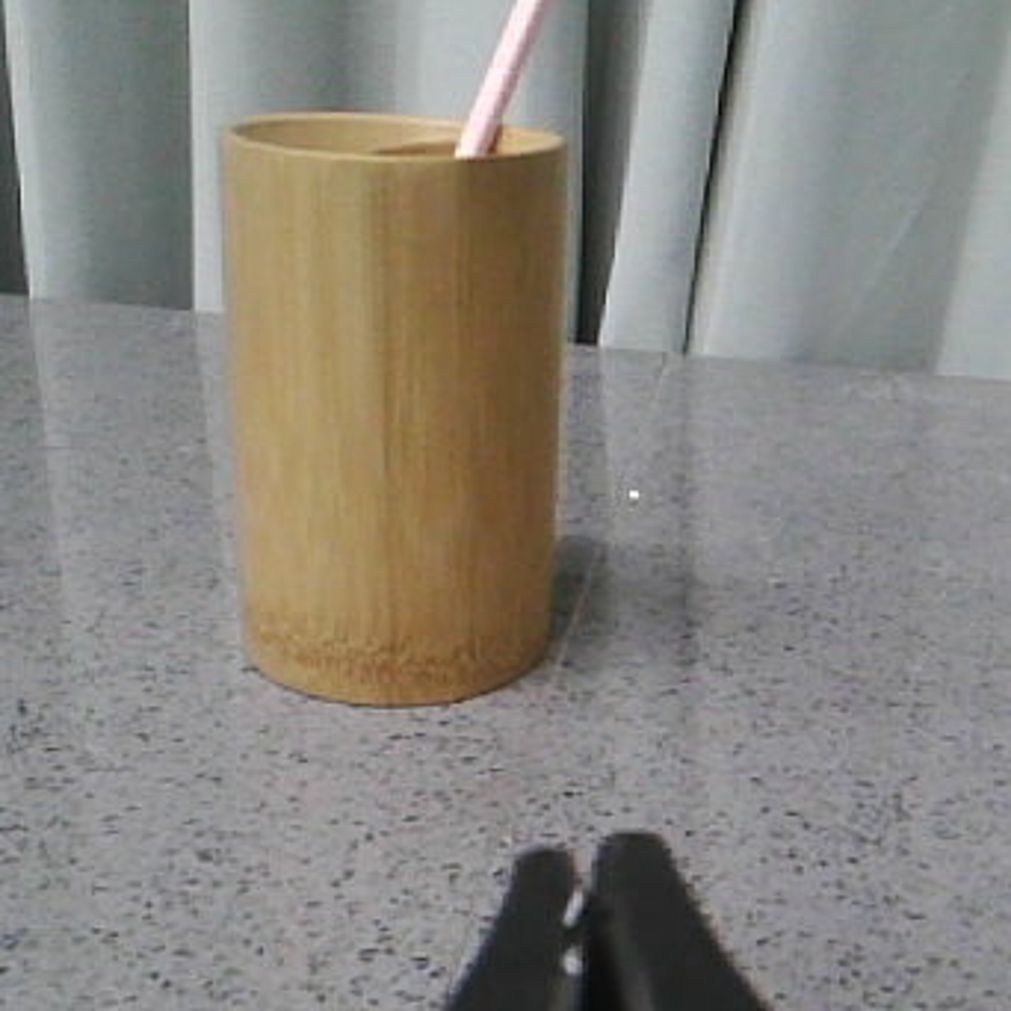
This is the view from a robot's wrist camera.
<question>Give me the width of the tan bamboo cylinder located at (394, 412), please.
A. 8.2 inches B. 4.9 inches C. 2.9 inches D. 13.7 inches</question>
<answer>C</answer>
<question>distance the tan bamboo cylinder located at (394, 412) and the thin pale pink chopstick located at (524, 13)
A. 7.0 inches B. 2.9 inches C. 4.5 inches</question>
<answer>C</answer>
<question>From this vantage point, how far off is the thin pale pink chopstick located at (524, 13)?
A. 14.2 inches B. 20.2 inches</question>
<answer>A</answer>
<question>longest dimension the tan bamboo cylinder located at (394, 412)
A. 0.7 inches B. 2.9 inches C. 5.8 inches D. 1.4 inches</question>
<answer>C</answer>
